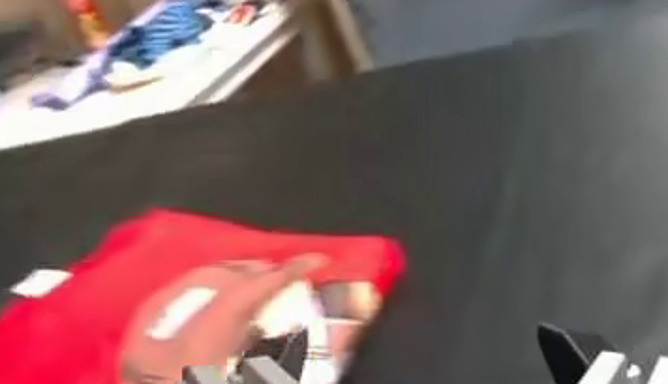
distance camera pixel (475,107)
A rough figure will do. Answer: approximately 59 cm
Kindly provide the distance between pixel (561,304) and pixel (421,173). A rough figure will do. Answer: approximately 20 cm
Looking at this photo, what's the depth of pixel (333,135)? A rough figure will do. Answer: approximately 62 cm
